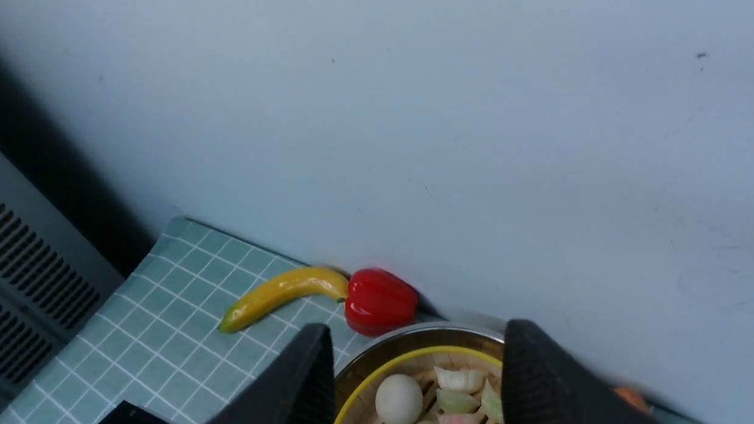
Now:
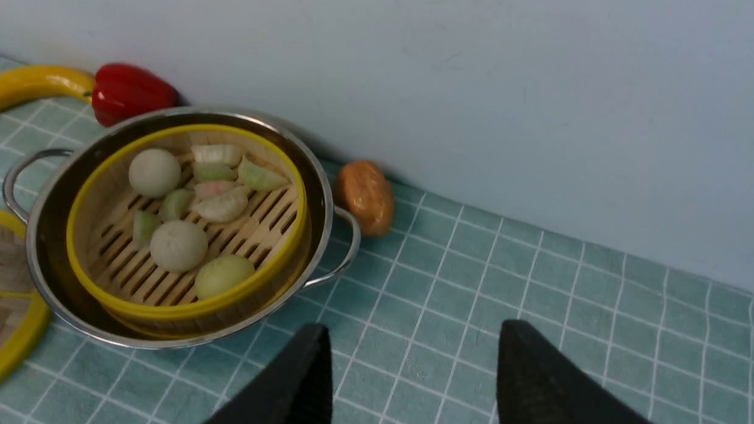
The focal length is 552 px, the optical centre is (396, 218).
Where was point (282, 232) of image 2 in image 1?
out of view
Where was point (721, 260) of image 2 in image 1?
out of view
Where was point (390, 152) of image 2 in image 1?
[661, 375]
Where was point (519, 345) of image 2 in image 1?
on the gripper
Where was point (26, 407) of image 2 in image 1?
out of view
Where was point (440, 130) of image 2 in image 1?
[732, 367]
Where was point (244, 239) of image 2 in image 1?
out of view
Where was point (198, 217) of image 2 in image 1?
out of view
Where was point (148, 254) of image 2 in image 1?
out of view
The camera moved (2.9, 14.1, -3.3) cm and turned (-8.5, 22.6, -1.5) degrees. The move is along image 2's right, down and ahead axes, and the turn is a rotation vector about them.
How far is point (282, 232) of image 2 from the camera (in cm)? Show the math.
In image 1: out of view, so can't triangulate
Depth ≈ 54.7 cm
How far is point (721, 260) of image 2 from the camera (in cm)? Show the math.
In image 1: out of view, so can't triangulate
Depth ≈ 58.9 cm
